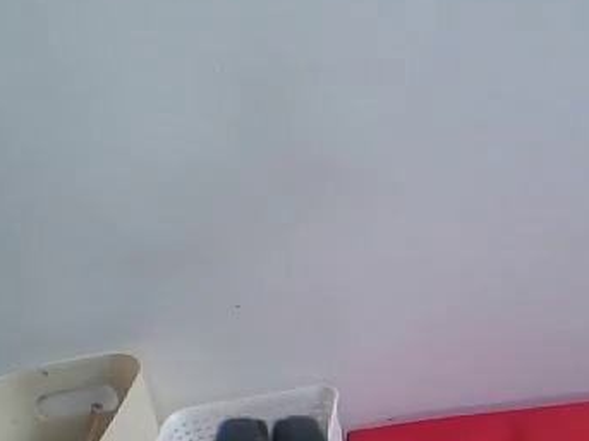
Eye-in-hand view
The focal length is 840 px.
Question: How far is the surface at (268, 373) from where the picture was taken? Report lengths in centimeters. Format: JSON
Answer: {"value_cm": 68.3}

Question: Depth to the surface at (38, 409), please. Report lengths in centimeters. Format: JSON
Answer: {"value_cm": 72.6}

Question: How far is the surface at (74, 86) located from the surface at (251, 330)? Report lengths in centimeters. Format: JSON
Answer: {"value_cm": 23.1}

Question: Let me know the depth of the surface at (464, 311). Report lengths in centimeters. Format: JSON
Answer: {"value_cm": 63.6}

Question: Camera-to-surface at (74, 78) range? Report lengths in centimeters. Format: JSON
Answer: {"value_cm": 61.9}

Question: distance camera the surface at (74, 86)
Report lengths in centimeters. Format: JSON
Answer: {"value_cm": 62.1}

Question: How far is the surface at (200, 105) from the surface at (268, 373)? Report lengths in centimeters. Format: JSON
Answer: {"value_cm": 22.4}

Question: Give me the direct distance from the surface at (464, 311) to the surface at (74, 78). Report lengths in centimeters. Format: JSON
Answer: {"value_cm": 33.6}

